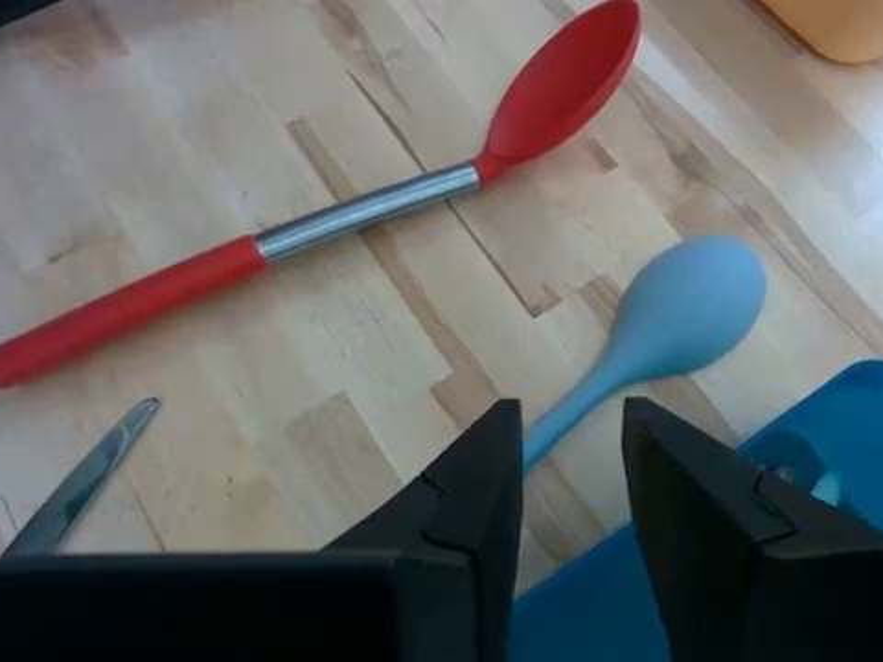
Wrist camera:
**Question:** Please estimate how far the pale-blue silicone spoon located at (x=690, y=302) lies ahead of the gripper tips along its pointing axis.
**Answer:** 16.8 cm

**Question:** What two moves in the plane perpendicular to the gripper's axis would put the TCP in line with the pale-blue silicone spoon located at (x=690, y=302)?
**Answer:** Right by 6.5 cm and down by 3.0 cm

